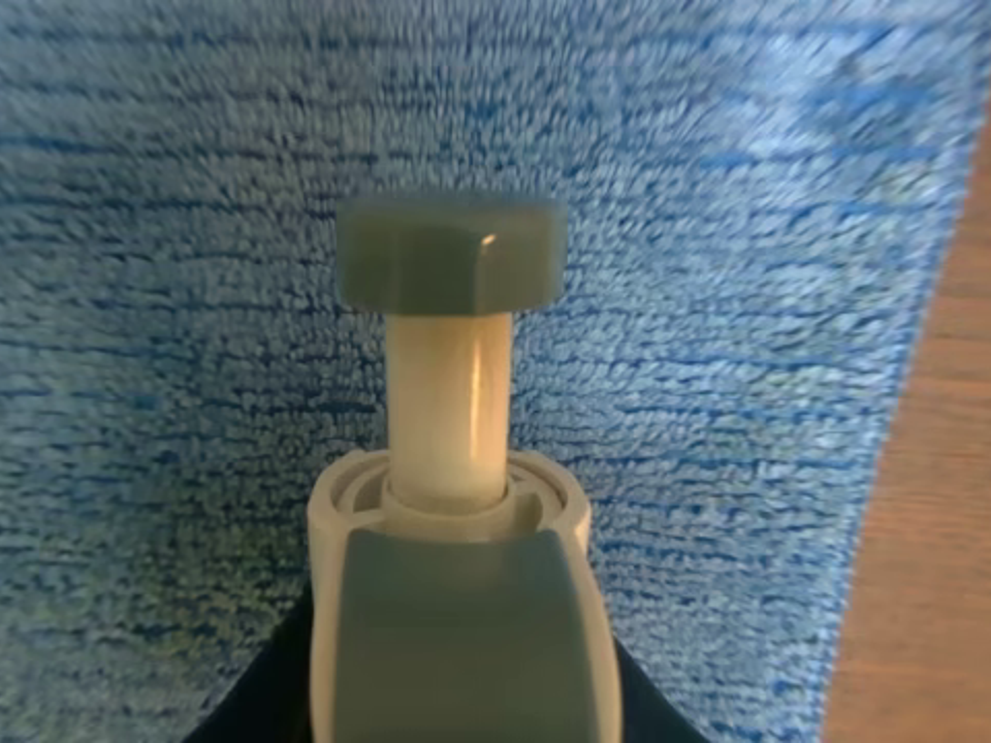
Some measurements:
The left/right displacement of the pipette relative to the tool tip is 0.4 cm to the right.
To be level with the cloth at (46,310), the gripper must still advance 1.9 cm.
Horizontally, the cloth is offset from the gripper to the left.
